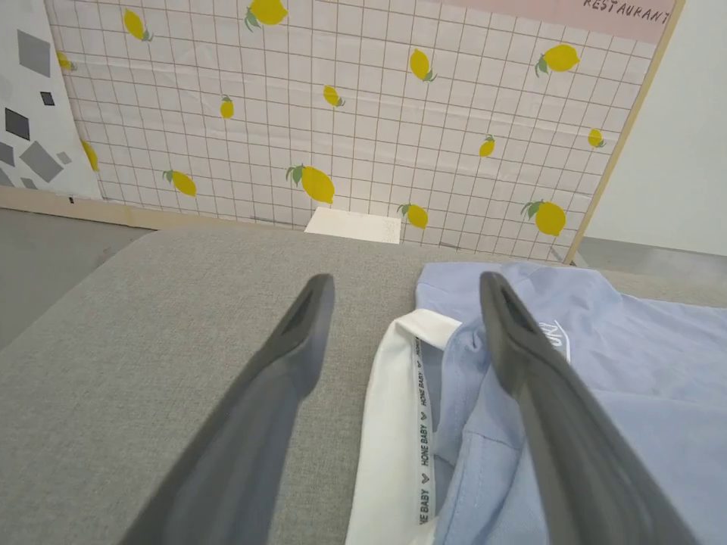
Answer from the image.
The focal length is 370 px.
The camera depth at point (259, 32) is 29.2 inches.
For point (65, 104) versus point (678, 255), closer to the camera is point (65, 104).
In camera coordinates, point (350, 126) has a depth of 32.8 inches.
Point (46, 131) lies at roughly 36.8 inches from the camera.
Point (585, 349) has a depth from the camera of 11.9 inches.
